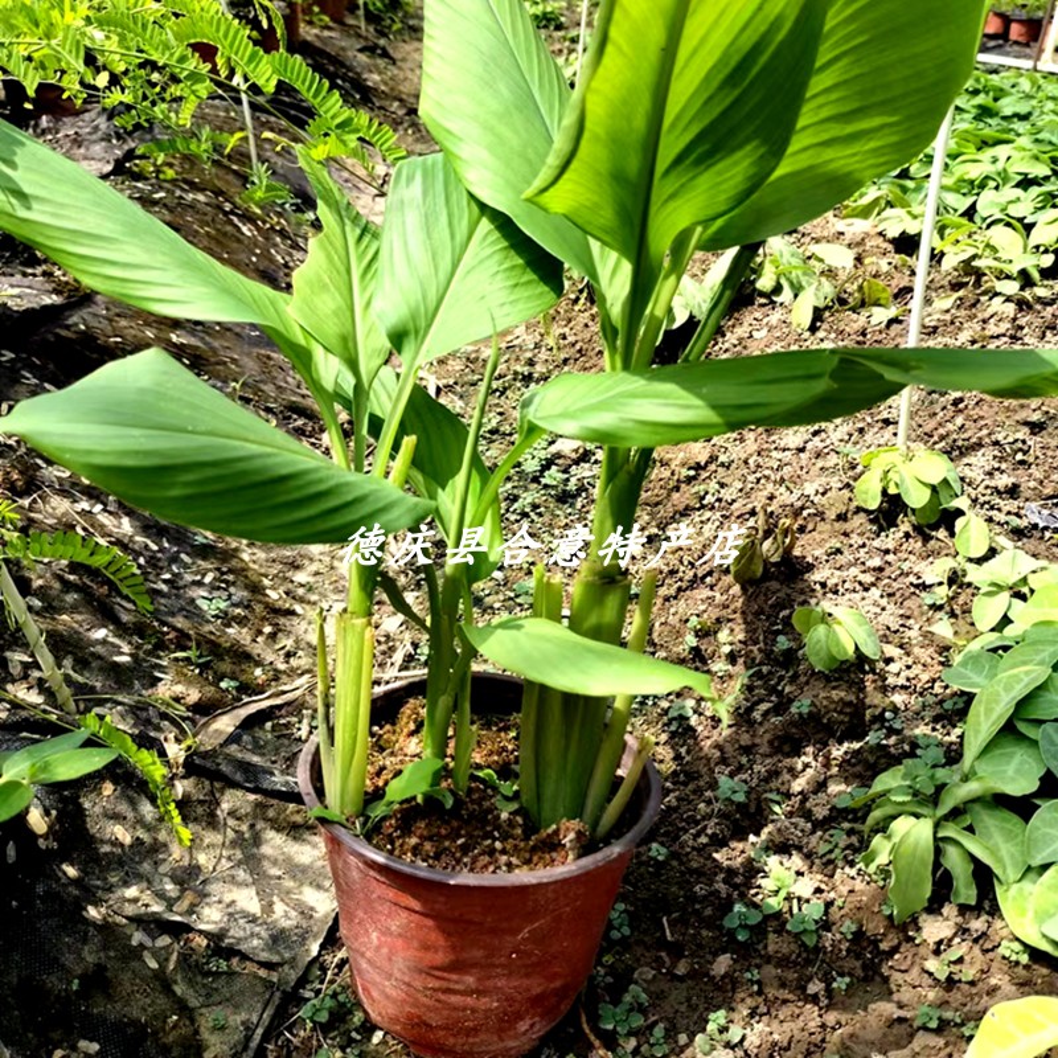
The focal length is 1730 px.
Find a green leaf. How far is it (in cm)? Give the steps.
Location: (577, 660)
Edges: (463, 628), (712, 692)
Span in pixels = sqrt((712 - 463)^2 + (692 - 628)^2) = 257 px
Physical span: about 14.1 cm
Distance from the camera = focal length * physical span / span in pixels = 1730 * 14.1 / 257 = 94.9 cm
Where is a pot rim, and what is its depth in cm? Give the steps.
Location: (472, 876)
Edges: (306, 804), (636, 844)
Span in pixels = sqrt((636 - 306)^2 + (844 - 804)^2) = 332 px
Physical span: about 20.9 cm
Distance from the camera = focal length * physical span / span in pixels = 1730 * 20.9 / 332 = 108.9 cm
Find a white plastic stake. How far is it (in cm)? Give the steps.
Location: (923, 263)
Edges: (899, 446), (952, 107)
Span in pixels = sqrt((952 - 899)^2 + (446 - 107)^2) = 343 px
Physical span: about 28.7 cm
Distance from the camera = focal length * physical span / span in pixels = 1730 * 28.7 / 343 = 144.8 cm
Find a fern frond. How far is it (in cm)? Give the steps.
Location: (144, 770)
Edges: (94, 713), (191, 837)
Span in pixels = sqrt((191 - 94)^2 + (837 - 713)^2) = 157 px
Physical span: about 9.9 cm
Distance from the camera = focal length * physical span / span in pixels = 1730 * 9.9 / 157 = 109.1 cm
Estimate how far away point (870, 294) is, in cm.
186.1
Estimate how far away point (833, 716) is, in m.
1.37
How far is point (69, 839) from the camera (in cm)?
120.8
